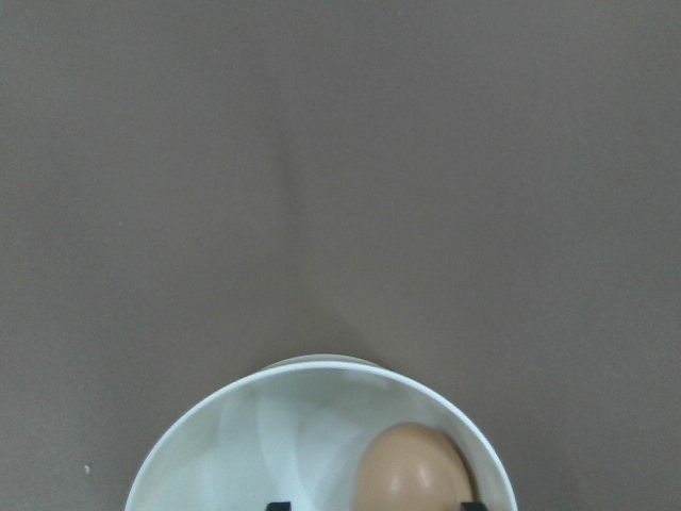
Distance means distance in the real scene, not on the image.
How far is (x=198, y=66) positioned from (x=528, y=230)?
0.445 ft

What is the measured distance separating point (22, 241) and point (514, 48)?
193 mm

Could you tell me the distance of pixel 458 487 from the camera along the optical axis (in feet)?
0.543

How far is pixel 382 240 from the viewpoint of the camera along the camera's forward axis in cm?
18.6

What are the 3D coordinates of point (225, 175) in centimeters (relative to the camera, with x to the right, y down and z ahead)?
(-4.2, -3.1, 18.1)

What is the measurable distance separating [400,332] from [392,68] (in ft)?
0.321

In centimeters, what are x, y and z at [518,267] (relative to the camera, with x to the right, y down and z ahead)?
(6.8, 0.4, 18.9)

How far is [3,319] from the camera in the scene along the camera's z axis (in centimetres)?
18.3

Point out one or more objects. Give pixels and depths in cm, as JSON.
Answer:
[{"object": "egg", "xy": [410, 474], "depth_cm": 16.2}]

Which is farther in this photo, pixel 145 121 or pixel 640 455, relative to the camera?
pixel 640 455

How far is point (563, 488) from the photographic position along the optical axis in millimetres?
198

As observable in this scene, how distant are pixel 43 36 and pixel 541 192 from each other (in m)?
0.189

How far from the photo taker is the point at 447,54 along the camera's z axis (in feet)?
0.591

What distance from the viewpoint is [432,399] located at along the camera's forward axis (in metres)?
0.174

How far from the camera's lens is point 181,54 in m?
0.177

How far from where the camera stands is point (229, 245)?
18.4cm

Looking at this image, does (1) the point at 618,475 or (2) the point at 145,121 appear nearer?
(2) the point at 145,121
